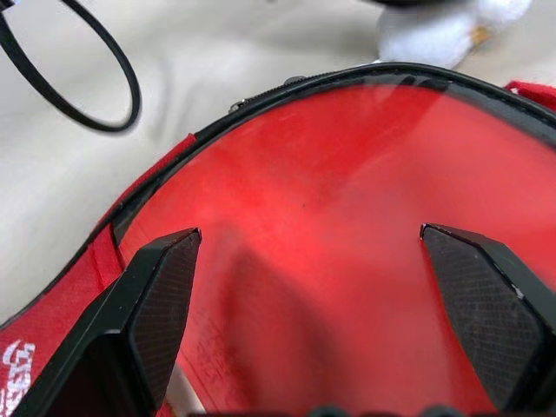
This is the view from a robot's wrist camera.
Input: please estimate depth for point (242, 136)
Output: Roughly 14.4cm.
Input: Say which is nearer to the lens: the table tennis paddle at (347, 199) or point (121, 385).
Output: Point (121, 385).
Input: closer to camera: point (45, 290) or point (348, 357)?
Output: Point (348, 357).
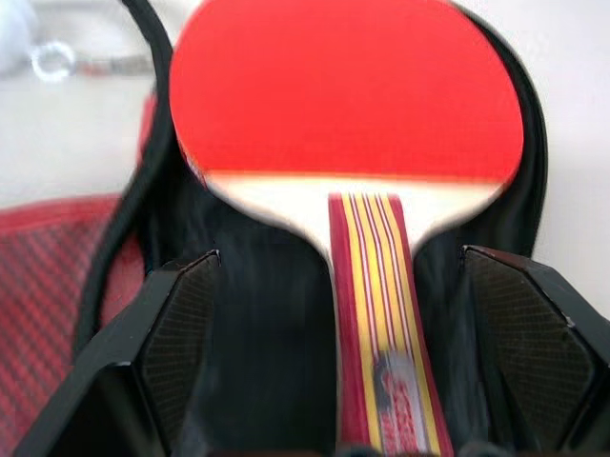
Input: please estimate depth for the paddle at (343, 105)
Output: Roughly 15.1cm.
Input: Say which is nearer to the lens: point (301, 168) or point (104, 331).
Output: Point (104, 331).
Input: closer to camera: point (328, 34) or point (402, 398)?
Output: Point (402, 398).
